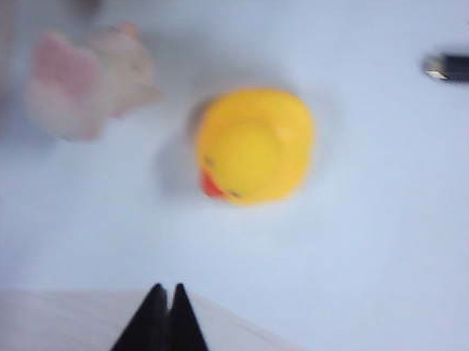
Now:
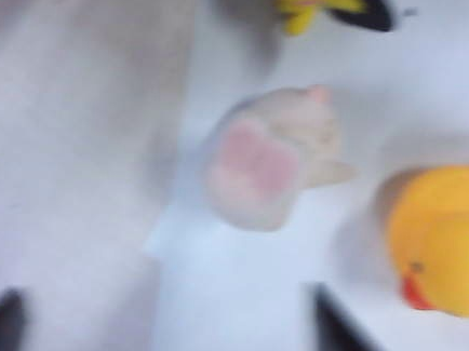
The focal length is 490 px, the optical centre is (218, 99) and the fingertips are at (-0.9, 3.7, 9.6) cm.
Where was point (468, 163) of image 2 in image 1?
[255, 86]
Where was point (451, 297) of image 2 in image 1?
[232, 179]
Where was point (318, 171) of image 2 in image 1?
[130, 92]
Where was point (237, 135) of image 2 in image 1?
[44, 49]
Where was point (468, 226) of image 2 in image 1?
[248, 128]
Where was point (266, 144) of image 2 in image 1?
[69, 53]
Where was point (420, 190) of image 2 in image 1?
[216, 108]
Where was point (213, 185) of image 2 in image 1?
[31, 100]
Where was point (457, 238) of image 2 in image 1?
[239, 136]
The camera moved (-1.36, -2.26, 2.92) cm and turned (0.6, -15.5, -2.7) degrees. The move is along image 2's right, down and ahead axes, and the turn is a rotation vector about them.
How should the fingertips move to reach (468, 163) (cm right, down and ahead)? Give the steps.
In image 1: (255, 86)
Lens distortion: small
Without the rotation = (255, 86) rotated by (-0.6, 15.5, 2.7) degrees = (395, 96)
Disparity in x = 395 - 468 = -73 px
Pixels from centre = 395 - 218 = 177 px
Depth = (focal length * move right - pixels from centre * move ahead) / disparity = (490 * (-1.36) - 177 * 2.92) / (-73) = (-666.4 - 516.84) / (-73) = -1183.24 / (-73) = 16.2 cm
Right of the camera = (x - centre x) * depth / focal length = (468 - 218) * 16.2 / 490 = 8.3 cm
Down from the camera = (y - centre y) * depth / focal length = (163 - 99) * 16.2 / 490 = 2.1 cm
Offset = (right, down, depth) - fingertips = (8.3, 2.1, 16.2) - (-0.9, 3.7, 9.6) = (9.2, -1.6, 6.6) cm
Is that point where the fingertips would close? no
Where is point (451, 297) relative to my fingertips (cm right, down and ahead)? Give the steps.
In image 1: (232, 179)
Lens distortion: small
Without the rotation = (232, 179) rotated by (-0.6, 15.5, 2.7) degrees = (365, 192)
Disparity in y = 192 - 297 = -105 px
Pixels from centre = 192 - 99 = 93 px
Depth = (focal length * move down - pixels from centre * move ahead) / disparity = (490 * (-2.26) - 93 * 2.92) / (-105) = (-1107.4 - 271.56) / (-105) = -1378.96 / (-105) = 13.1 cm
Right of the camera = (x - centre x) * depth / focal length = (451 - 218) * 13.1 / 490 = 6.2 cm
Down from the camera = (y - centre y) * depth / focal length = (297 - 99) * 13.1 / 490 = 5.3 cm
Offset = (right, down, depth) - fingertips = (6.2, 5.3, 13.1) - (-0.9, 3.7, 9.6) = (7.1, 1.6, 3.5) cm
Is that point where the fingertips would close? no
